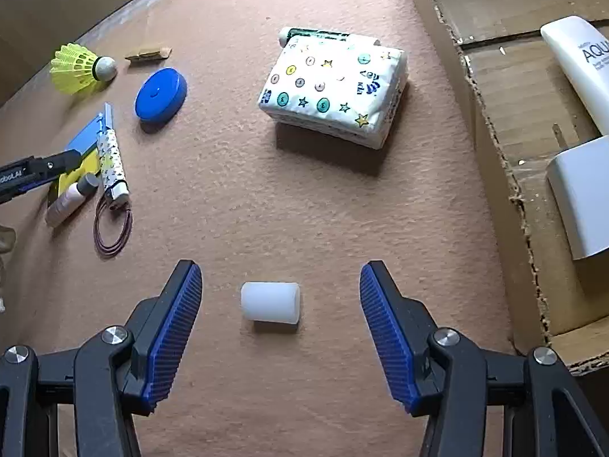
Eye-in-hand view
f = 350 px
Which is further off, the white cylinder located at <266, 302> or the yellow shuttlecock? yellow shuttlecock
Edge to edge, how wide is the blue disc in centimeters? 5.0
